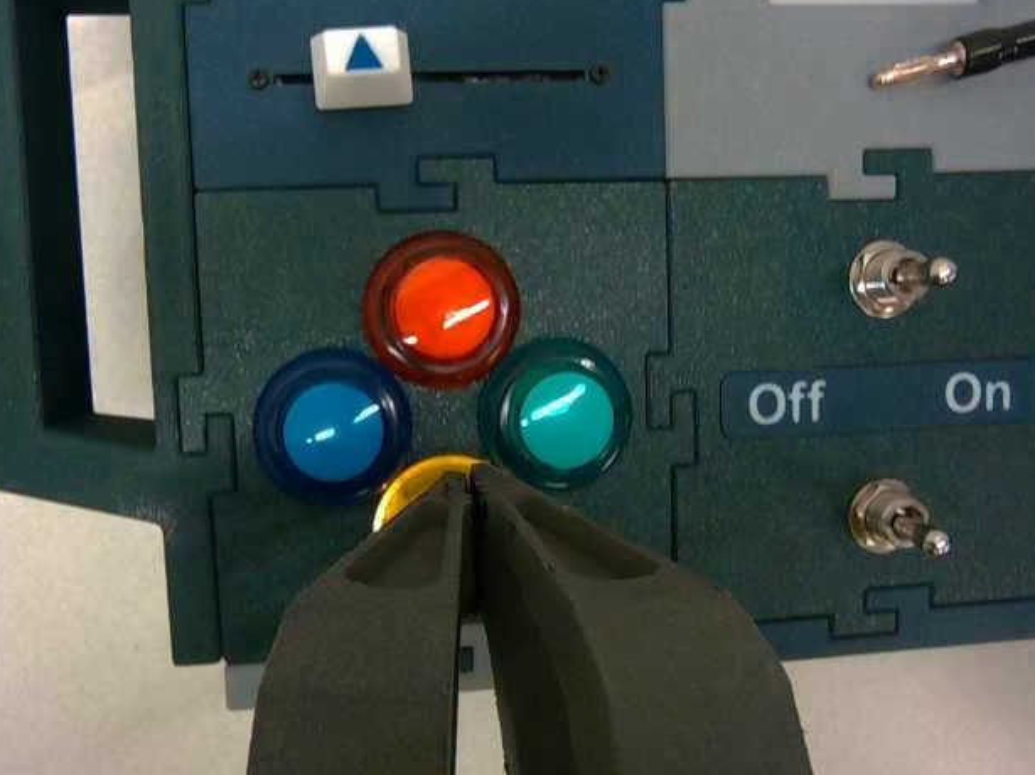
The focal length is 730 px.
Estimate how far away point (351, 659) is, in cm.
7.2
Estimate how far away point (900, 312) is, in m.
0.163
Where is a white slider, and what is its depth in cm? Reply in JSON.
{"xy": [363, 66], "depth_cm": 13.5}
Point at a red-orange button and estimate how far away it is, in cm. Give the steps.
Position in the image: (442, 309)
Edge pixels: (361, 310), (520, 310)
Apparent size = 520 − 361 = 159 px
True size ≈ 3.2 cm
Depth = focal length × true size ÷ apparent size = 730 × 3.2 ÷ 159 = 14.7 cm
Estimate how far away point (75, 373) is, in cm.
15.8
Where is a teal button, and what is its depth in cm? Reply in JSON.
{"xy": [553, 411], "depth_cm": 14.9}
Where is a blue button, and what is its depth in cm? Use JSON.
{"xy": [332, 425], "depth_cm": 14.5}
